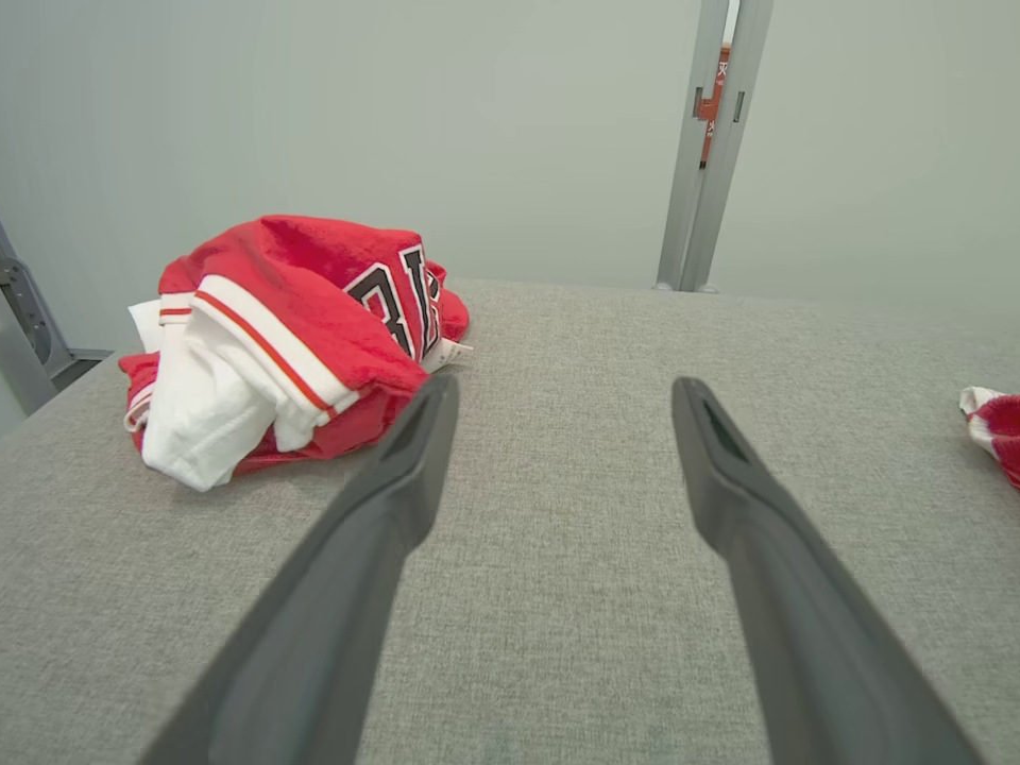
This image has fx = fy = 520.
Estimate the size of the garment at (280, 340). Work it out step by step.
True size ≈ 18.7 cm
Edge pixels: (130, 380), (455, 296)
Apparent size = √((455 − 130)² + (380 − 296)²) = 336 px
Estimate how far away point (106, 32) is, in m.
0.592
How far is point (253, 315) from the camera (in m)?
0.222
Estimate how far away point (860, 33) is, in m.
0.590
